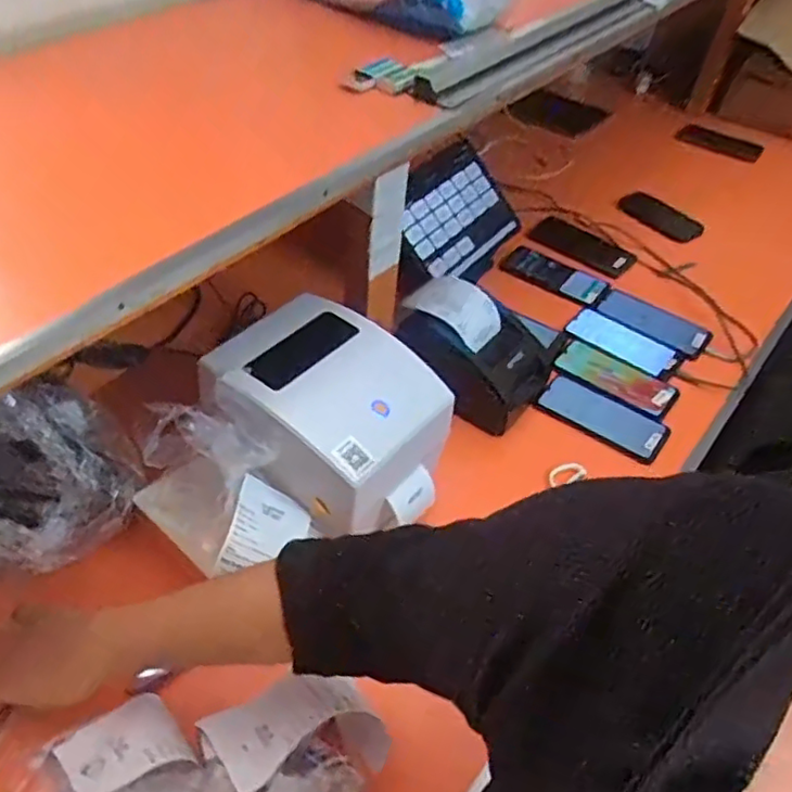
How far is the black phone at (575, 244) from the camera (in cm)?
114.4
